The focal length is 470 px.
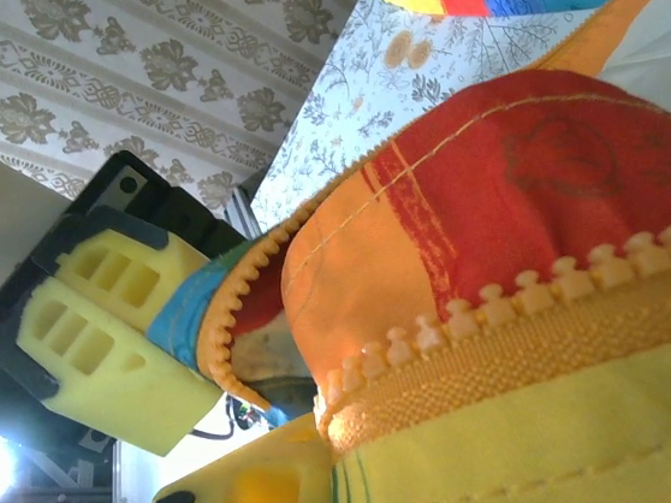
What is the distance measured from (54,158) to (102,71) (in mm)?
135

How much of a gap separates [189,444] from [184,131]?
433 mm

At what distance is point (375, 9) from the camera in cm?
52.8

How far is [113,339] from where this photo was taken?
11.2cm

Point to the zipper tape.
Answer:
[515,341]

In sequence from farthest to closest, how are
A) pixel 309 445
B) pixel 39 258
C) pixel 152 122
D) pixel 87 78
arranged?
pixel 152 122, pixel 87 78, pixel 39 258, pixel 309 445

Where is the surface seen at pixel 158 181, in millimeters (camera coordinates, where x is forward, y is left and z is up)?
(179, 68, 27)

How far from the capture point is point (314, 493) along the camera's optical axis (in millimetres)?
63

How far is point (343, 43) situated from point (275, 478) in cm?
57.8

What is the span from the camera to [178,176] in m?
0.701

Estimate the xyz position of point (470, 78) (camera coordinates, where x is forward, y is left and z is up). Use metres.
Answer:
(0.374, -0.108, 0.138)

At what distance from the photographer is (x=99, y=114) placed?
617 mm

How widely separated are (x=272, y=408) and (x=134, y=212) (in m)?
0.103

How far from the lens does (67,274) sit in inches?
5.22

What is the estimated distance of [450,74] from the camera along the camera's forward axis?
0.396m

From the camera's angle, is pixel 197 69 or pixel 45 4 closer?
pixel 45 4

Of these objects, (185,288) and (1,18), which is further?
(1,18)

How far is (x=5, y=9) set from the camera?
526 mm
